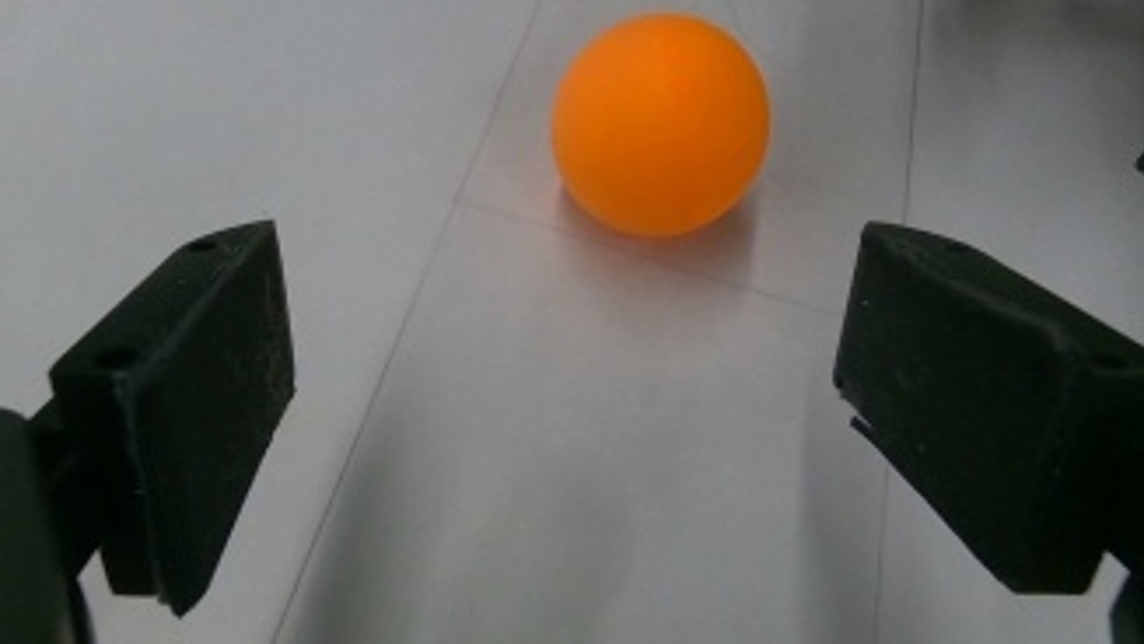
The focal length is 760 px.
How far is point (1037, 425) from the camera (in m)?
0.076
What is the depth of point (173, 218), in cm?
14.9
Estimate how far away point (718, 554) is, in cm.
12.8
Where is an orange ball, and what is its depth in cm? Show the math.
Pixel: (662, 99)
Edges: (661, 15), (661, 236)
Span in the image = 236 - 15 = 221 px
Real span ≈ 3.8 cm
Depth = focal length * real span / span in the image = 760 * 3.8 / 221 = 13.1 cm
